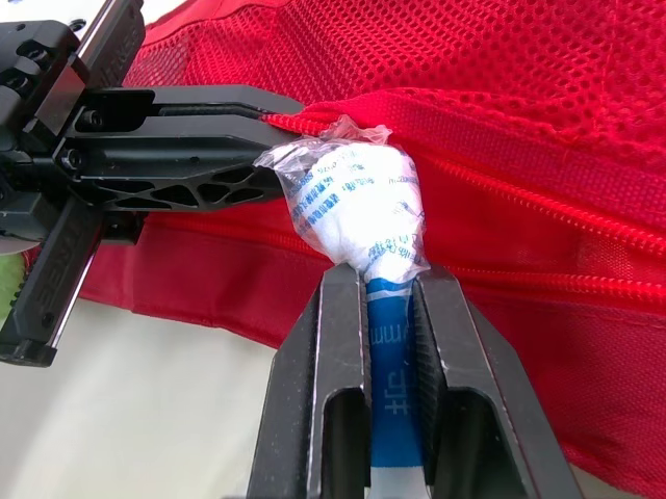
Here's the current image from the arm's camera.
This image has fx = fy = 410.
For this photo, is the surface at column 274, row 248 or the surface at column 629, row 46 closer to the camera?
the surface at column 629, row 46
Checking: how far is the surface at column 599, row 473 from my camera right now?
around 83 mm
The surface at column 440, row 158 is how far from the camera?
around 104 mm
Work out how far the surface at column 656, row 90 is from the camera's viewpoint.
around 92 mm
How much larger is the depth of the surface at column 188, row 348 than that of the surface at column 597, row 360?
around 68 mm
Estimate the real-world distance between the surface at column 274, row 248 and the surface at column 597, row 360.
around 99 mm
